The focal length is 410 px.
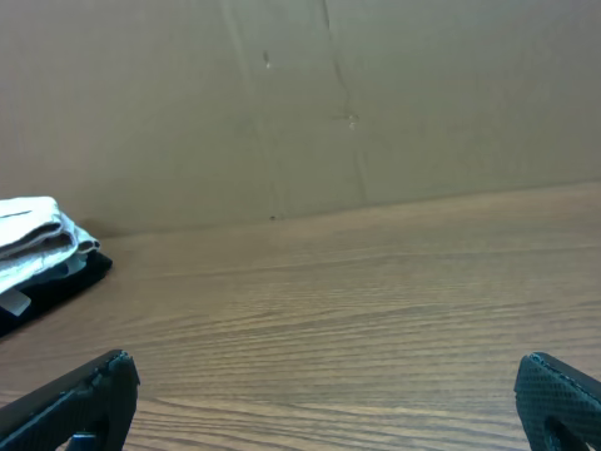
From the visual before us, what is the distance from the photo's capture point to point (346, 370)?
1.151 ft

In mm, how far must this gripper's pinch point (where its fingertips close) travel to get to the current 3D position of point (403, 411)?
239

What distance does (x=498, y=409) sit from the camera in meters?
0.277

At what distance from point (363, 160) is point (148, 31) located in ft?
1.250

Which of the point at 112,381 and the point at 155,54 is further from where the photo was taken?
the point at 155,54

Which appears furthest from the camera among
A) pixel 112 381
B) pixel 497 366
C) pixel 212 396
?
pixel 212 396

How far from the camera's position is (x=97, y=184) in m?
0.801

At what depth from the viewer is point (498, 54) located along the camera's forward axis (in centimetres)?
49.8

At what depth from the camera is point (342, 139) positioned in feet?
2.008

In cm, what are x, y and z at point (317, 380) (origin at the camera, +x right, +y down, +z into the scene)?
(1.5, 13.3, 35.0)

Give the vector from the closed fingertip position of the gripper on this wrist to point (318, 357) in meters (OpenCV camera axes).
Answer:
(0.011, 0.087, 0.278)

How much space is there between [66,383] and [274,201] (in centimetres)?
62.4

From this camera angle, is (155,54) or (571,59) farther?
(155,54)

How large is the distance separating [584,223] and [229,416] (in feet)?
1.421

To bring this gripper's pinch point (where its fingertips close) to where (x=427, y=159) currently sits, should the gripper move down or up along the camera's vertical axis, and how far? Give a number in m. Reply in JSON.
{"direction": "up", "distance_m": 0.131}

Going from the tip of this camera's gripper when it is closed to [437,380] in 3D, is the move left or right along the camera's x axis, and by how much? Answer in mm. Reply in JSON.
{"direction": "right", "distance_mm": 103}

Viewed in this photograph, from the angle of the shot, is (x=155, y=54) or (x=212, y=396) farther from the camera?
(x=155, y=54)

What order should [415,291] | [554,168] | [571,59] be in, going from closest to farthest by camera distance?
[415,291], [571,59], [554,168]

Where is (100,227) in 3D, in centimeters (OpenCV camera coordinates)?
(-40.5, 0.4, 85.1)

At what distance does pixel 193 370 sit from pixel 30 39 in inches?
25.16

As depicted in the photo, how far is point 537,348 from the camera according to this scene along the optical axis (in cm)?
31.2

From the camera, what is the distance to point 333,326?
1.338ft

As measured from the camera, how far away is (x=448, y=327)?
1.186ft

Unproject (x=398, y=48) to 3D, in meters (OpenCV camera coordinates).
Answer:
(0.132, -0.236, 0.531)

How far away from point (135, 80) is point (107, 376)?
682 millimetres

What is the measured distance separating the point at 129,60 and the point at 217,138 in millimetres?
181

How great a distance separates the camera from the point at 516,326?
1.116ft
